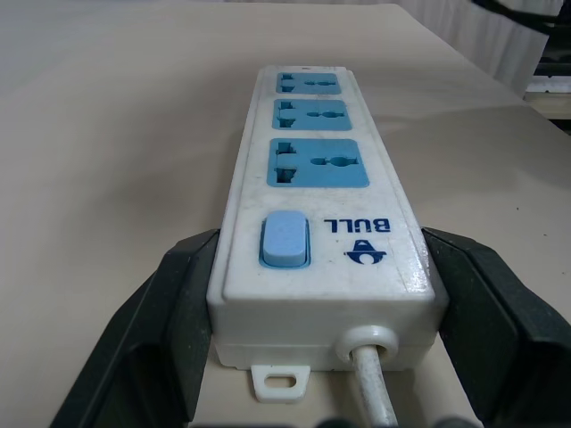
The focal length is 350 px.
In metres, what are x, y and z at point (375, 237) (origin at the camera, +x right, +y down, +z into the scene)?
(0.024, 0.006, 0.093)

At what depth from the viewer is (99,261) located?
0.423ft

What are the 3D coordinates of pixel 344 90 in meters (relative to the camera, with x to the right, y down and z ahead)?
(0.031, -0.065, 0.183)

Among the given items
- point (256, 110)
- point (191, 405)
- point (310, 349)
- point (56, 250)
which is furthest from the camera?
point (256, 110)

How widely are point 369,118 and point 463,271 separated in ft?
0.322

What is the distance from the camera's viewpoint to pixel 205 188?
0.167m

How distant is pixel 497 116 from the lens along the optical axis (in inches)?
9.26

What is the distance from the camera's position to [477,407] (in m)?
0.070

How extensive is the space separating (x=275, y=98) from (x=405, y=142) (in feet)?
0.272

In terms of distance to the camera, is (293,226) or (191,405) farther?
(293,226)

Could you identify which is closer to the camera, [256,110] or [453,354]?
[453,354]

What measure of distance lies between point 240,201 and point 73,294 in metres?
0.067

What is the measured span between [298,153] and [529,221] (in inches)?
4.19

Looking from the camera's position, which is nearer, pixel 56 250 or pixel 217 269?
pixel 217 269

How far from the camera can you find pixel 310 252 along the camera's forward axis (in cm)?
8.9

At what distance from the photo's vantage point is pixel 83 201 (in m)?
0.157

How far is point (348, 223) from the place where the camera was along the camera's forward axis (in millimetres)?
98

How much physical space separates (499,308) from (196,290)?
0.060 m

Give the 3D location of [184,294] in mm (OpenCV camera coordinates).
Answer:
(-20, 15, 68)

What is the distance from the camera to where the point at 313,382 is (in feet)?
0.313

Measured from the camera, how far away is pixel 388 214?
0.101 meters

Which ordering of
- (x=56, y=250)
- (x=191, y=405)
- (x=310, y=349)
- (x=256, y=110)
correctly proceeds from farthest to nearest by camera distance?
(x=256, y=110) → (x=56, y=250) → (x=310, y=349) → (x=191, y=405)

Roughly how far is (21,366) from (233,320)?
6.9cm
